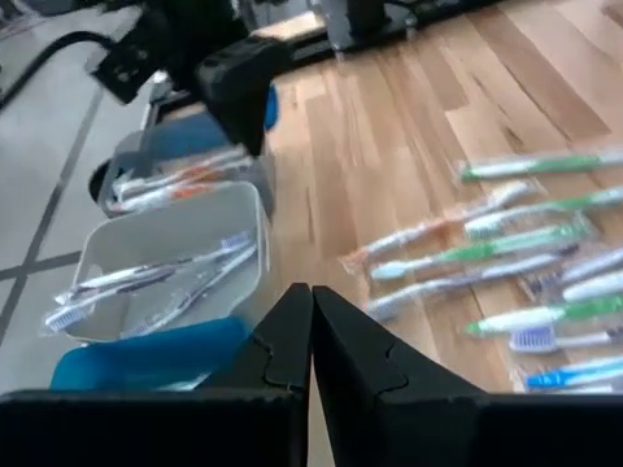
How far away does the spot at 69,215 sit from the point where this was shot (cm)?
Answer:
212.2 cm
How far away does the spot at 219,243 sit from the point where this was shot (cm)?
Answer:
46.5 cm
How far away does the spot at 113,81 sit from the point where this was shot (cm)?
Answer:
27.1 cm
How far away does the spot at 530,135 sit from the point where this was shot (cm)?
Answer:
46.1 cm
How far away does the spot at 522,196 sit from the point where this was shot (cm)?
Answer:
41.5 cm
